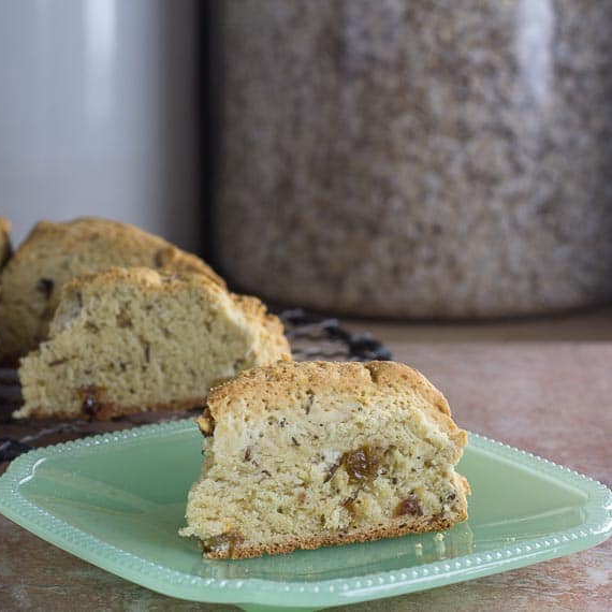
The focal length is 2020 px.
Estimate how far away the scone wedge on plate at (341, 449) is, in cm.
57.0
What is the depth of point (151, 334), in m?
0.691
